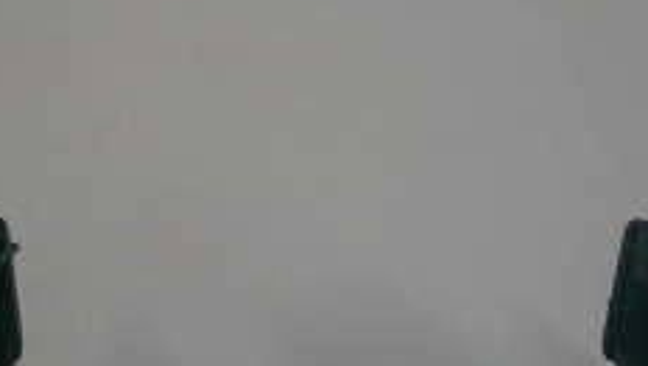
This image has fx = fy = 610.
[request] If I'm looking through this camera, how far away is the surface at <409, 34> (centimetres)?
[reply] ~26.5 centimetres
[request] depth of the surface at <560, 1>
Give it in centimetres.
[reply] ~28.7 centimetres
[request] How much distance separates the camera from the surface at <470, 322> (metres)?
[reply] ~0.149 metres
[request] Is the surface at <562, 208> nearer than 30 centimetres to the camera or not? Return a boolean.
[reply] true
